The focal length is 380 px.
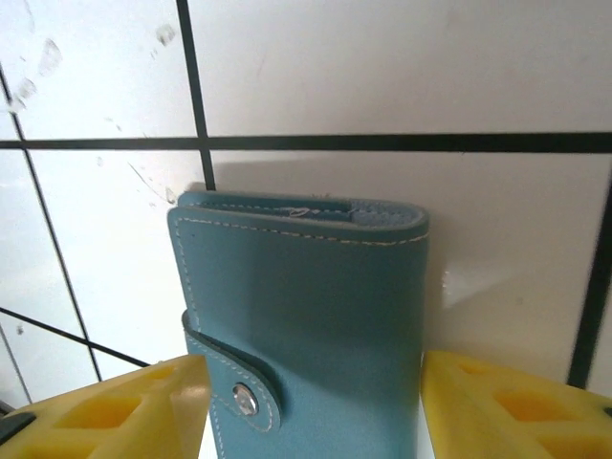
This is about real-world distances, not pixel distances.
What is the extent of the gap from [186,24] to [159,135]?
0.03m

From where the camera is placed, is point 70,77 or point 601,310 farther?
point 70,77

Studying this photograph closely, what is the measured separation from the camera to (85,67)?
124 mm

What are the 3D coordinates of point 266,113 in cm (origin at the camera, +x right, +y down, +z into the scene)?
(-1.0, -3.1, 9.9)

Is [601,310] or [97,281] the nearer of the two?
[601,310]

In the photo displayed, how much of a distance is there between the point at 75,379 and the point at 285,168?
200 mm

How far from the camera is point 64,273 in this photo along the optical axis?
0.18 m

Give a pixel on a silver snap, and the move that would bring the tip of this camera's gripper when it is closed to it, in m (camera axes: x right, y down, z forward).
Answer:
(246, 398), offset (-0.019, 0.012, 0.014)

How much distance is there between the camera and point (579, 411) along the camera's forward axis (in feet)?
0.20

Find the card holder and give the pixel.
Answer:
[306, 316]

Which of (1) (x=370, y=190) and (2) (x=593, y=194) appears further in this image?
(1) (x=370, y=190)

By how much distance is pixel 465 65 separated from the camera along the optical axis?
0.243 ft

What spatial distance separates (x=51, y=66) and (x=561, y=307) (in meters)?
0.17

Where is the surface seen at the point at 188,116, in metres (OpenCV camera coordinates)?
(-0.034, -0.035, 0.111)

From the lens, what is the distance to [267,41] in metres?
0.09

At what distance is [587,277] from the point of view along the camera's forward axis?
0.252 ft

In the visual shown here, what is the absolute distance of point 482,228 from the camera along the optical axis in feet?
0.27

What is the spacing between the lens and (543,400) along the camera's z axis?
6.8 centimetres

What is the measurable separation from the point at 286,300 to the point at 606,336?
69mm
